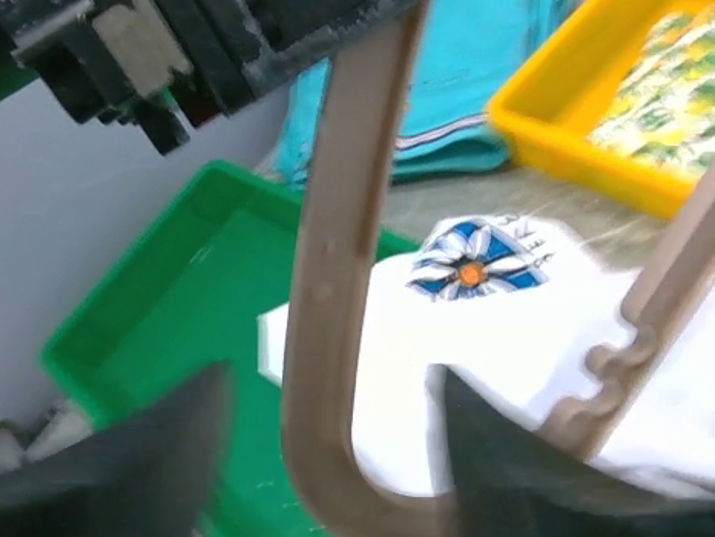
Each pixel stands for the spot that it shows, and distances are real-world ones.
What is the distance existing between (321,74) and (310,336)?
0.578 m

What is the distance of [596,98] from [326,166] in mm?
484

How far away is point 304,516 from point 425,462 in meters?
0.163

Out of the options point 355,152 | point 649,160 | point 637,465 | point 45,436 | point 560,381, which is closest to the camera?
point 355,152

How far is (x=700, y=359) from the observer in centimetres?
27.7

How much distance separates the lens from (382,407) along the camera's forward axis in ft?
1.032

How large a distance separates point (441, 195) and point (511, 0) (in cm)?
22.8

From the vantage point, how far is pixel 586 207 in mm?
471

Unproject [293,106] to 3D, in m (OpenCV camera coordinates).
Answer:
(-0.067, -0.168, 0.639)

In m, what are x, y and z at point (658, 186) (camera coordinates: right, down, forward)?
(0.197, -0.053, 0.398)

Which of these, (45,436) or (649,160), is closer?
(649,160)

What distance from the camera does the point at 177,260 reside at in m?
0.586

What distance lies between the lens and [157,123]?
9.0cm

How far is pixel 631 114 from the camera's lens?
46.3 centimetres

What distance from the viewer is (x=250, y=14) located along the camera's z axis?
0.287ft

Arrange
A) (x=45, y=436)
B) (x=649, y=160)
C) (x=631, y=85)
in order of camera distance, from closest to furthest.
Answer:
1. (x=649, y=160)
2. (x=631, y=85)
3. (x=45, y=436)

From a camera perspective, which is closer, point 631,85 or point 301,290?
point 301,290

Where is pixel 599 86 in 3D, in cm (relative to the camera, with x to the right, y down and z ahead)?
(20.9, -15.7, 53.2)

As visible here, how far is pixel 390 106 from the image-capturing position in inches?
4.13

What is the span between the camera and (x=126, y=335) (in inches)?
22.48

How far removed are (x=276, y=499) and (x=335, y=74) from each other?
384mm

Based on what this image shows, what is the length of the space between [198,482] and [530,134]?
0.401 meters

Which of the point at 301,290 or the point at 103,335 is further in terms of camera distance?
the point at 103,335
